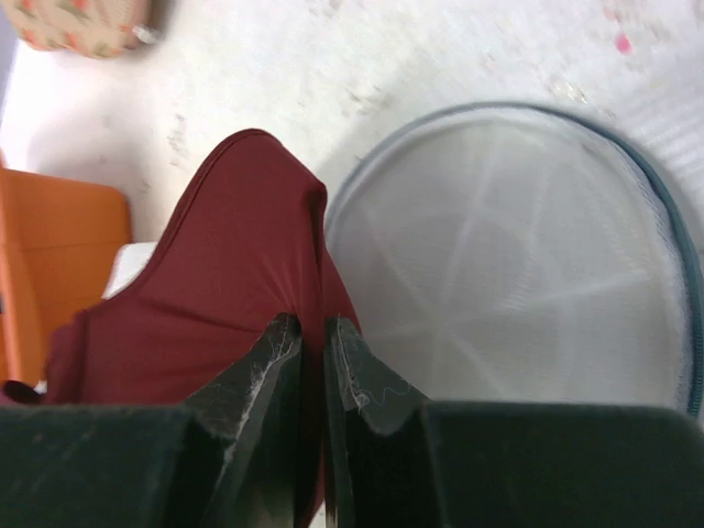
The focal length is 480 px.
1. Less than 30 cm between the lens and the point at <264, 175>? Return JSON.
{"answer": true}
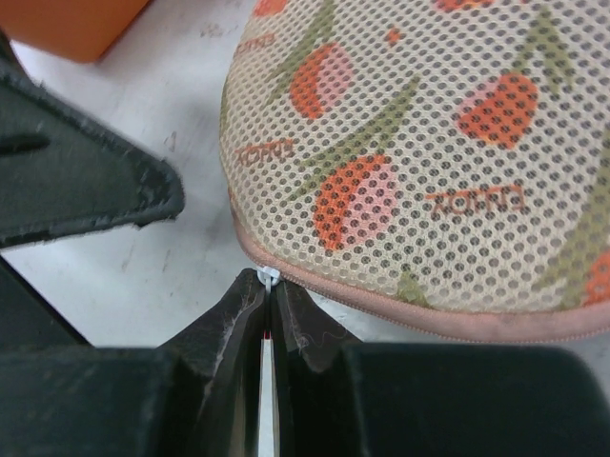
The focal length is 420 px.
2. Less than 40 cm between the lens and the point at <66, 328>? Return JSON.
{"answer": true}
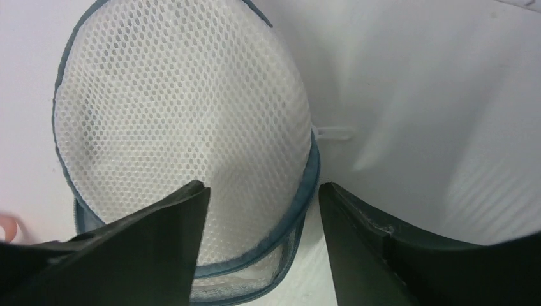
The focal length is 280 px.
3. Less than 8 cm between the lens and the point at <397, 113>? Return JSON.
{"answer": false}
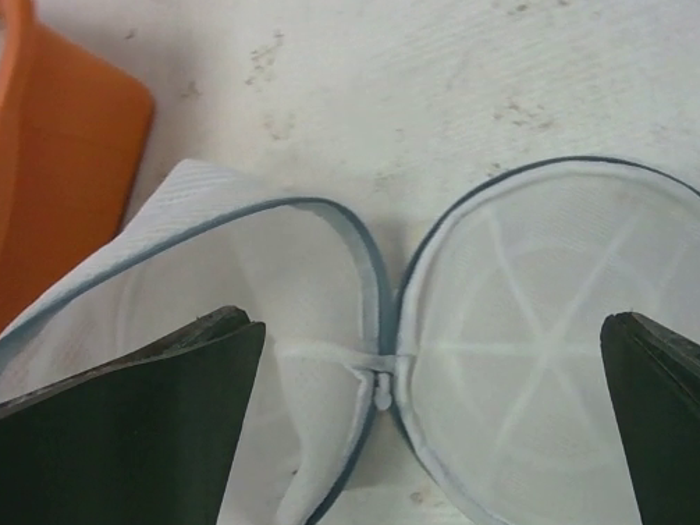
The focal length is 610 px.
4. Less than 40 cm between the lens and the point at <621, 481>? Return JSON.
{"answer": true}
